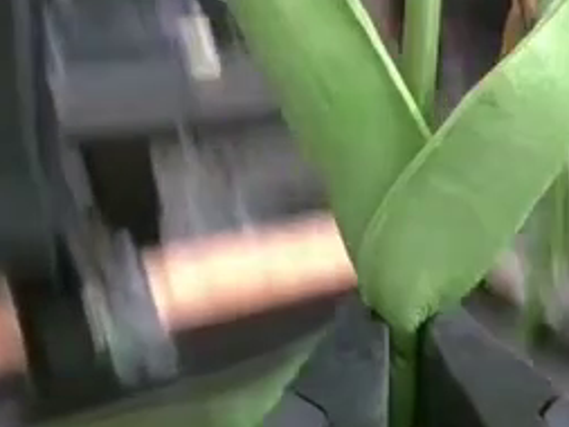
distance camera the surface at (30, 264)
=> 56.0cm
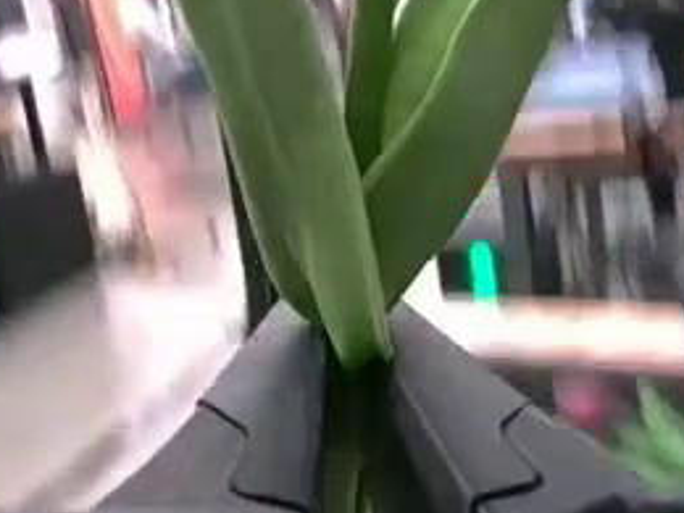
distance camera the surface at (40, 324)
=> 345.4cm
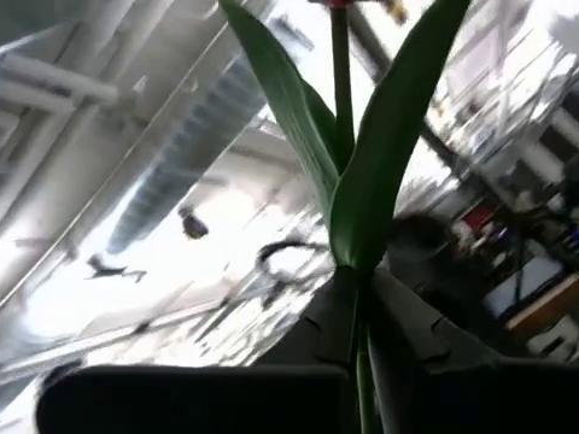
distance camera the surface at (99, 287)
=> 334.4cm
